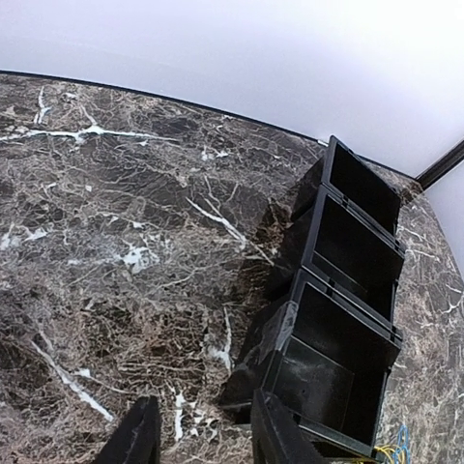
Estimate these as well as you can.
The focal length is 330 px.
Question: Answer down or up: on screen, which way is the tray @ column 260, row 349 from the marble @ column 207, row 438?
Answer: up

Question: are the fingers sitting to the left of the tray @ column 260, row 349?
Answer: yes

